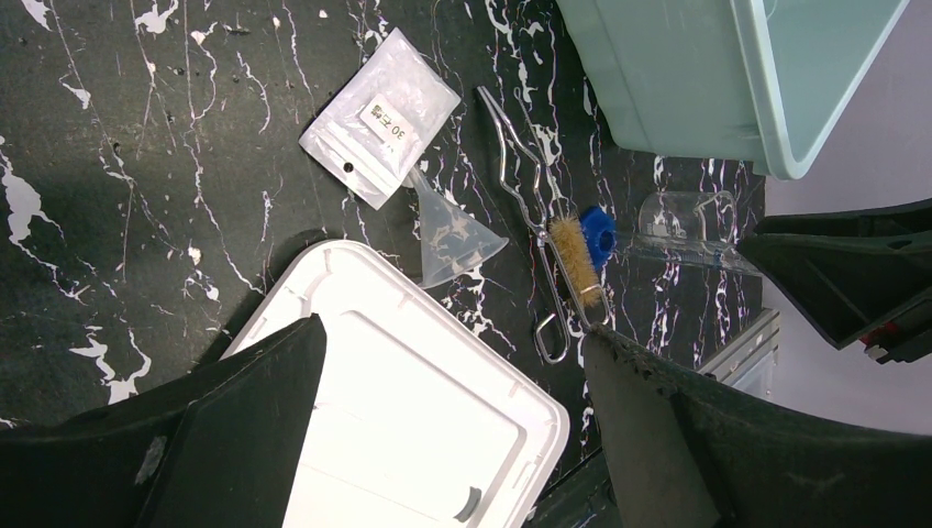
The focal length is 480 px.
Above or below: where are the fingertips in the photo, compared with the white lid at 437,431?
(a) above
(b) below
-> a
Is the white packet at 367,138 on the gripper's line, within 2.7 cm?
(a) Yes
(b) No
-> b
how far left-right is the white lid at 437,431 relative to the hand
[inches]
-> 0.5 in left
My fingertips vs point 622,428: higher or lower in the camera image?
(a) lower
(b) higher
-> b
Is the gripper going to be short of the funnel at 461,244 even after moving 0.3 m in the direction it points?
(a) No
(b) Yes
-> a
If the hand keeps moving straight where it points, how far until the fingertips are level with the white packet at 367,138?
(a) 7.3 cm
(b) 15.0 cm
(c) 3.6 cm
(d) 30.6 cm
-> b
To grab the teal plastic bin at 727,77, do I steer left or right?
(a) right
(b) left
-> a
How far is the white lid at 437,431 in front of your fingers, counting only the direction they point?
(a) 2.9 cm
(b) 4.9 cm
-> b
